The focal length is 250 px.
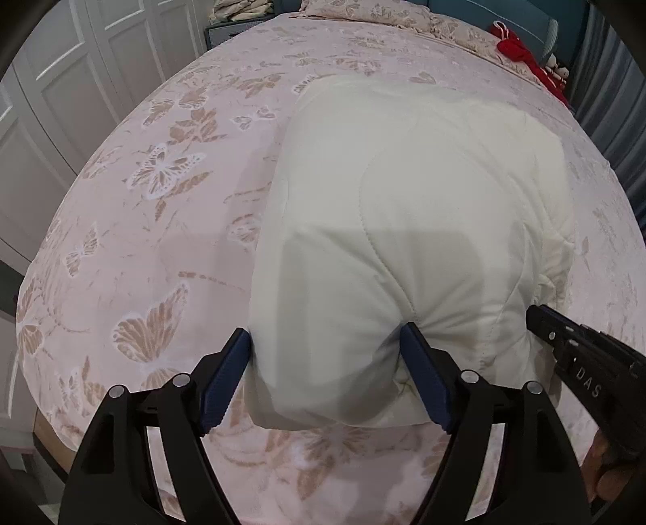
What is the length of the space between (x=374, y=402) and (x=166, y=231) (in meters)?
0.24

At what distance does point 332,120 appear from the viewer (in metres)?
0.14

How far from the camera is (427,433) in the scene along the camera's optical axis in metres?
0.15

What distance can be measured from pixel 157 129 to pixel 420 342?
45.9cm

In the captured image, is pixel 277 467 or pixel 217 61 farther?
pixel 217 61

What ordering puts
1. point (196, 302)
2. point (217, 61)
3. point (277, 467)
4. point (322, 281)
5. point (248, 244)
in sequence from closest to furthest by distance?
point (322, 281) → point (277, 467) → point (196, 302) → point (248, 244) → point (217, 61)

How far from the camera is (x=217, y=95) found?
13.76 inches

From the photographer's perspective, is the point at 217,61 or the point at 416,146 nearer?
the point at 416,146

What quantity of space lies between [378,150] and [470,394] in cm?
11.6

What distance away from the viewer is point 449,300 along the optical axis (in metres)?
0.11

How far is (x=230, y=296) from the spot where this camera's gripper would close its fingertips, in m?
0.10

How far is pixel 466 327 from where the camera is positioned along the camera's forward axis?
10.8 centimetres

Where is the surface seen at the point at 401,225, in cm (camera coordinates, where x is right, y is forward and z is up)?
(3.5, 10.7, 1.6)

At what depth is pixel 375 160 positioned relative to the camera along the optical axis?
0.378 ft

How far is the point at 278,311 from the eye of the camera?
106 millimetres

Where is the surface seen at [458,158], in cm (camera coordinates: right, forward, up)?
(7.5, 11.4, 5.7)

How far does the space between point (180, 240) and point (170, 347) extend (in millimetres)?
106

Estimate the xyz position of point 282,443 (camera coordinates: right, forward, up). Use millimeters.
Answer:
(-30, 146, -134)

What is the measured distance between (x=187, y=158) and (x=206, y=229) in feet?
0.42

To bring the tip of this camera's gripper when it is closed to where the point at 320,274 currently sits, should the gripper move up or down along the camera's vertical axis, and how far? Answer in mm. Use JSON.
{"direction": "up", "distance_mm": 30}

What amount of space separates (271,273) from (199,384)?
0.195ft

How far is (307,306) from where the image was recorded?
10.5 cm

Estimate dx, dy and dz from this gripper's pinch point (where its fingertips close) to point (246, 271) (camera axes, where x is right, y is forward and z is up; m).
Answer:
(-0.066, 0.077, 0.026)

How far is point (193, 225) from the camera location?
0.23 m

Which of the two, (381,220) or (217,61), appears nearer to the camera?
(381,220)

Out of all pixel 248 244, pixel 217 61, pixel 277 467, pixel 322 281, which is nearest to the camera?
pixel 322 281

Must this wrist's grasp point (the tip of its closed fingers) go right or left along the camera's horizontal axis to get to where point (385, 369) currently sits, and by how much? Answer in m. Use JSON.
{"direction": "right", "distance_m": 0.030}
